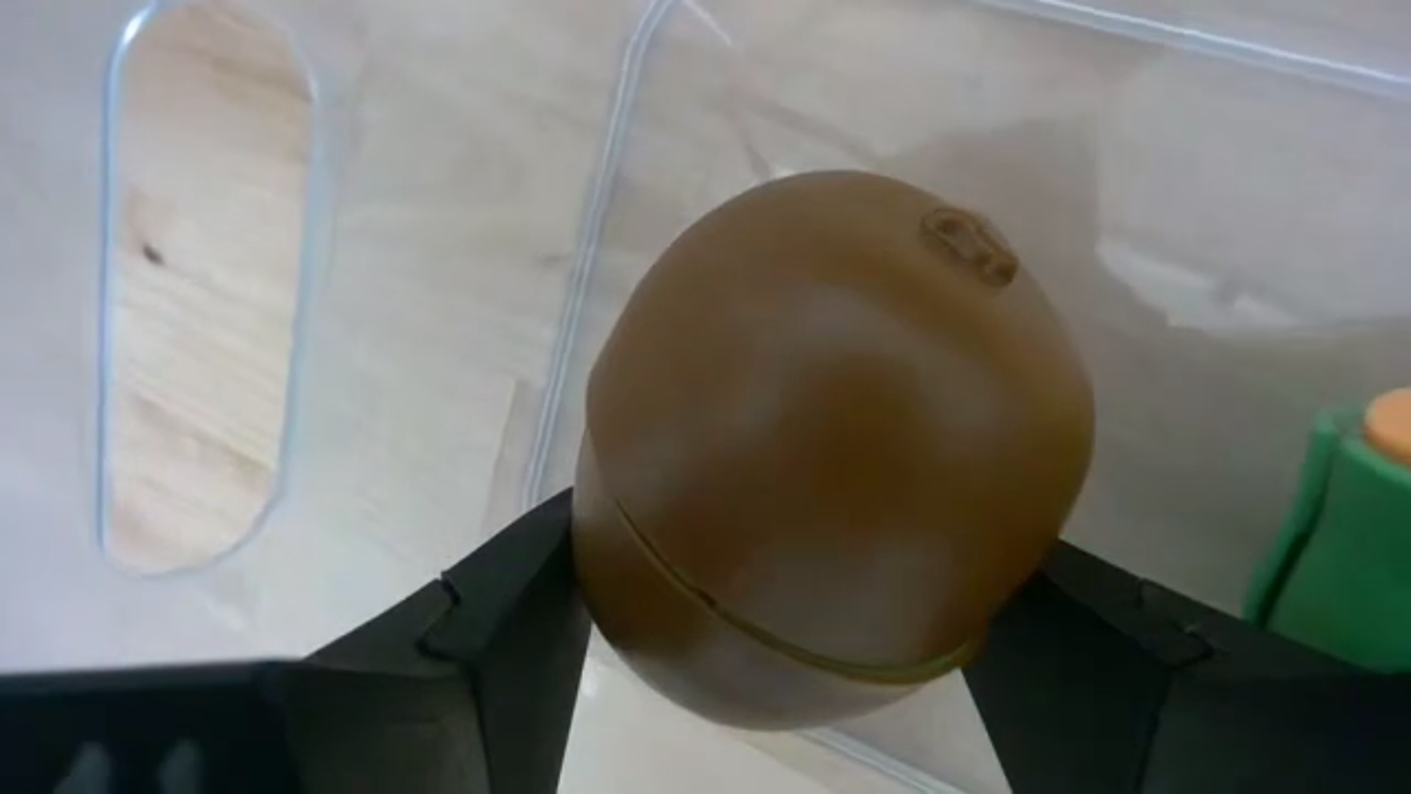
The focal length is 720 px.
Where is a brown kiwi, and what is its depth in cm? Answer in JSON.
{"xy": [834, 453], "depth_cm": 6.5}
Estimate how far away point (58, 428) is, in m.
0.175
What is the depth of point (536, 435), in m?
0.129
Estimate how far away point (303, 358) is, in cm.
14.3
